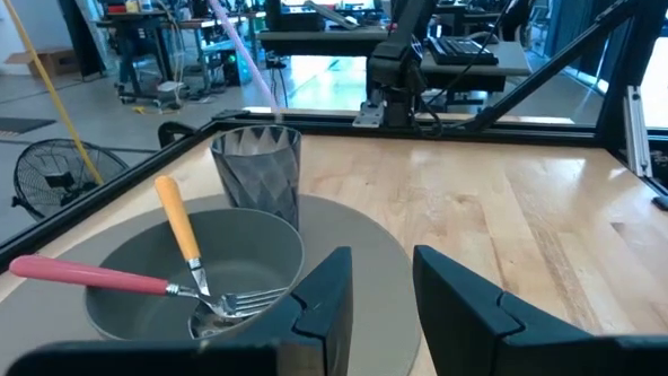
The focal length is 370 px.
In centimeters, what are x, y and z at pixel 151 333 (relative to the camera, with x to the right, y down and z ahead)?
(-15.2, 12.1, 30.5)

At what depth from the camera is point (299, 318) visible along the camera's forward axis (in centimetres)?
6.4

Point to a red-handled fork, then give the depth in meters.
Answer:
(89, 274), 0.268 meters

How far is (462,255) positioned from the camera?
392 mm

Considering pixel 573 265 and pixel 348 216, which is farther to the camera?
pixel 348 216

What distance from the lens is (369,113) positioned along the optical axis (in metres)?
0.74

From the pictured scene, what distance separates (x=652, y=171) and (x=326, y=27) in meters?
0.95

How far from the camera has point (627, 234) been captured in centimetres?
41.4

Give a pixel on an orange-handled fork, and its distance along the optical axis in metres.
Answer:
(181, 232), 0.340 metres

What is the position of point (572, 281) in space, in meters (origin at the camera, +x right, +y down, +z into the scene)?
(0.236, 0.092, 0.349)

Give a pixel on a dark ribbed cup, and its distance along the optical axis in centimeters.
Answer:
[256, 167], 36.3 centimeters

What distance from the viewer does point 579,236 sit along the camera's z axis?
0.42m

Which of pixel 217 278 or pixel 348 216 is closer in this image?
pixel 217 278

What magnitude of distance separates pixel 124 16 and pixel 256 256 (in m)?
4.26

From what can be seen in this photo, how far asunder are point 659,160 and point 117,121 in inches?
162.51

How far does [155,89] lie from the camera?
4263 millimetres

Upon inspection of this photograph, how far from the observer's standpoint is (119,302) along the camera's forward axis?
29.8cm

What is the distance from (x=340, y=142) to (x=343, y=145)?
0.64 inches

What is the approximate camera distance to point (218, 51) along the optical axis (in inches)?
175.77

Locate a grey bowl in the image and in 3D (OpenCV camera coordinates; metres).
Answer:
(119, 309), at (-0.173, 0.098, 0.296)
